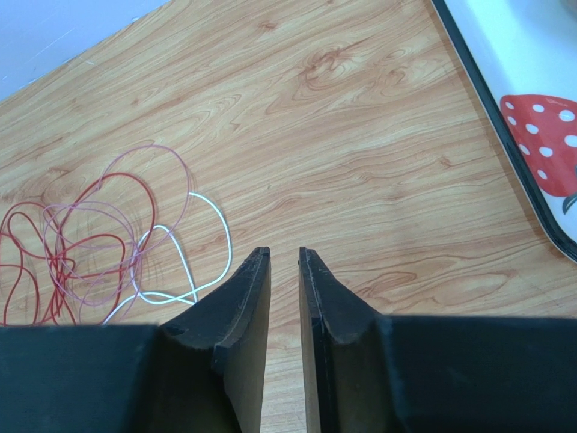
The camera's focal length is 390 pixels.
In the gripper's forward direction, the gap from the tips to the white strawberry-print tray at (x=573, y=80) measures 0.131 metres.
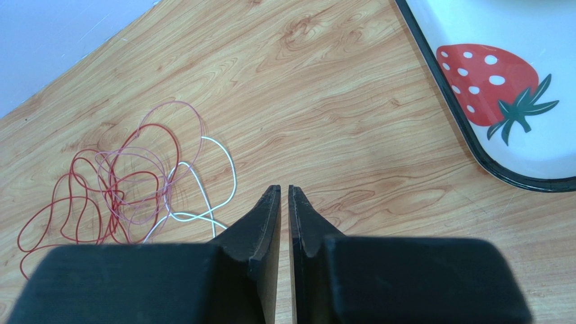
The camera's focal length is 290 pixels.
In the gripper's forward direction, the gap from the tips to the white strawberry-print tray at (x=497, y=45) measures 0.121 metres.
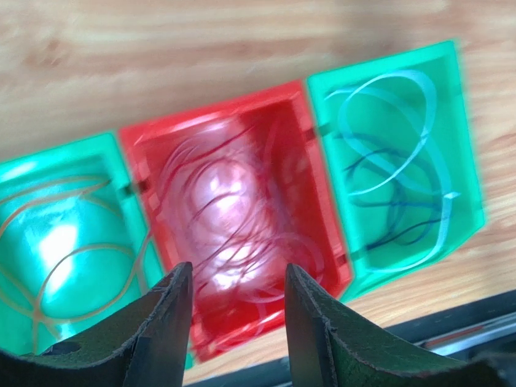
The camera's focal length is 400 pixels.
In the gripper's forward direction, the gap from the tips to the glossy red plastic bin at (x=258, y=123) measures 0.188 metres.
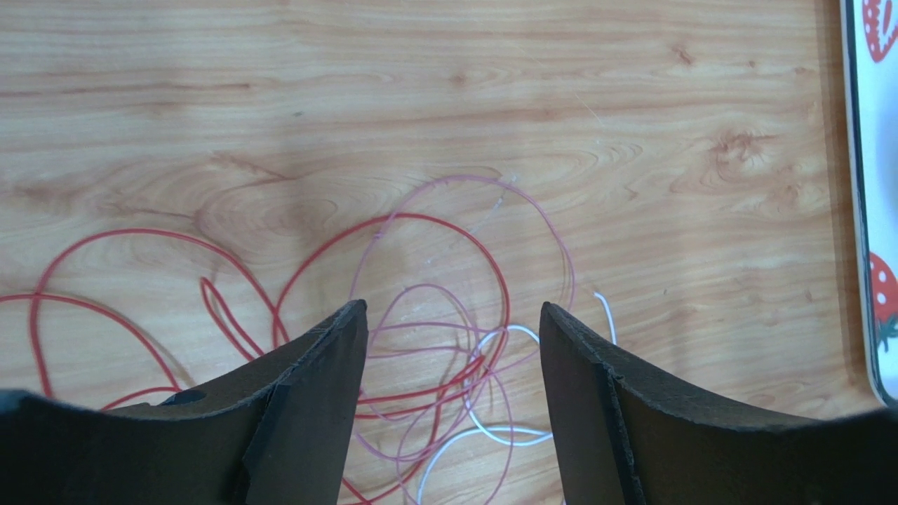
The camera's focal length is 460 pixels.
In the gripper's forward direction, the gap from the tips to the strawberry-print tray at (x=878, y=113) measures 0.211 metres.
